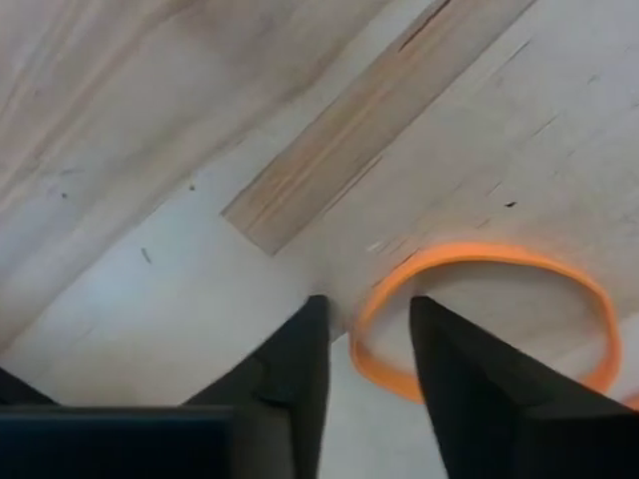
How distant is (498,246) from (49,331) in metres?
0.09

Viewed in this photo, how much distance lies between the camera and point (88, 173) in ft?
0.25

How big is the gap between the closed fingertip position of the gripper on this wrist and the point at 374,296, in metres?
0.04

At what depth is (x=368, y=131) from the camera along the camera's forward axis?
61 mm

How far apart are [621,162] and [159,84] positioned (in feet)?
0.23

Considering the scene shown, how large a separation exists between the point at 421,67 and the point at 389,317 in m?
0.04

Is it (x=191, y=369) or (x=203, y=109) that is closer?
(x=203, y=109)

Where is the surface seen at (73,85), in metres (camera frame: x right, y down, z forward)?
(-0.039, -0.025, 0.069)

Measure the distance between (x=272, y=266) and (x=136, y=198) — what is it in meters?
0.03

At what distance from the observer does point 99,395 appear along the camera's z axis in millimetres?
101

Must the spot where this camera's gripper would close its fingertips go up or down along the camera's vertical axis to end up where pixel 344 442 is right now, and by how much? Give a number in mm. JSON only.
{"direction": "down", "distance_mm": 25}

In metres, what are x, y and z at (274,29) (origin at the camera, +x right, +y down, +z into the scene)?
(-0.006, -0.030, 0.061)

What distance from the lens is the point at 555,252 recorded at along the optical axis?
0.219ft

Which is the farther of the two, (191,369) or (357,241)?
(191,369)

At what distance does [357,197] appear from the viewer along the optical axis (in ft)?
0.22

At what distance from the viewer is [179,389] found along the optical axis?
0.10 metres

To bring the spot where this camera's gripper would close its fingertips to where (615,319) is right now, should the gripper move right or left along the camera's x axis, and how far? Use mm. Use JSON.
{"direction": "right", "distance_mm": 37}

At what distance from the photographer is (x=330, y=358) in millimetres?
84

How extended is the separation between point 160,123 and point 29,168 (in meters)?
0.03

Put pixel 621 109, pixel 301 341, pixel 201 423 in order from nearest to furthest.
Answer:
pixel 201 423, pixel 621 109, pixel 301 341

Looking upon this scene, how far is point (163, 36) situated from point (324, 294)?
0.05 meters

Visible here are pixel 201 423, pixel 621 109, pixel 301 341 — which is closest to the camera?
pixel 201 423

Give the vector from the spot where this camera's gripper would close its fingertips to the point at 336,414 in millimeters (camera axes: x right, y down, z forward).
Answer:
(-9, 17, -18)

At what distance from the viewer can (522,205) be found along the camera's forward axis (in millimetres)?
64

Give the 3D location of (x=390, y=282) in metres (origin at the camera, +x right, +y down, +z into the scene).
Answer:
(0.012, 0.007, 0.074)

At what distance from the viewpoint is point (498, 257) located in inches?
2.70

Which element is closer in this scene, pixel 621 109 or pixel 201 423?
pixel 201 423
